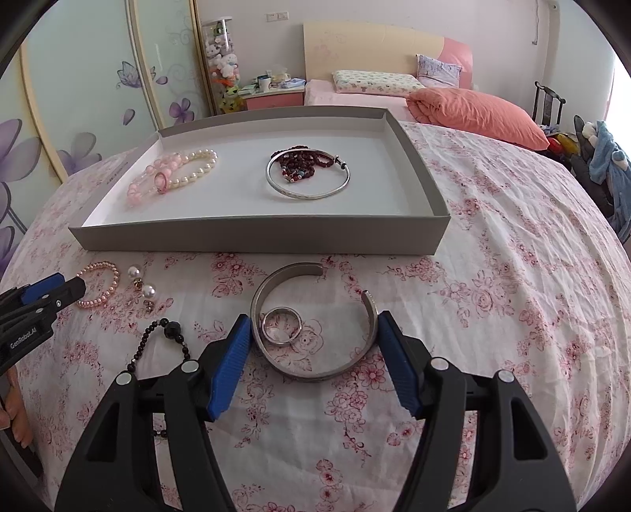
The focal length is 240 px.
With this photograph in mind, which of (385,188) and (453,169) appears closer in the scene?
(385,188)

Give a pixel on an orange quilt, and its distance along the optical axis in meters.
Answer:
(473,110), 0.749 meters

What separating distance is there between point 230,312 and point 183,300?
0.035 m

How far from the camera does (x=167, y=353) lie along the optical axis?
113 mm

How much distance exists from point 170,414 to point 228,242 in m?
0.111

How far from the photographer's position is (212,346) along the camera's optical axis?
0.087 m

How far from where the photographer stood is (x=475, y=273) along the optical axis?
5.47 inches

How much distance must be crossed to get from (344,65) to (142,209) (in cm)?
200.8

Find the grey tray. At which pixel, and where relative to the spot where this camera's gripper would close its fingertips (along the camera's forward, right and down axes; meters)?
(256, 234), offset (0.010, -0.035, -0.049)

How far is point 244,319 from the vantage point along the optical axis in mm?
111

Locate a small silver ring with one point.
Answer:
(282, 313)

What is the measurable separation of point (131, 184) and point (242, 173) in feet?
0.457

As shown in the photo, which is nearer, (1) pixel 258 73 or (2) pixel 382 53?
(2) pixel 382 53

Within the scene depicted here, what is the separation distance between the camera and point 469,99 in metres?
0.772

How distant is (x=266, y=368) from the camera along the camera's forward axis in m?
0.110

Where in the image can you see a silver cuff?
(316, 372)

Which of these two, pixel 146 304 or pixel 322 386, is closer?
pixel 322 386

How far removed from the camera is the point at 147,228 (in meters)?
0.137

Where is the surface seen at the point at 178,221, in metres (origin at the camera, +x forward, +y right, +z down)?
(0.131, -0.083, -0.021)

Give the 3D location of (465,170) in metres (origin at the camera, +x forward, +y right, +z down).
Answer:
(0.219, 0.166, -0.094)

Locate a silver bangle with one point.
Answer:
(312, 195)

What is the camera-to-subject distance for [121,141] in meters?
0.853
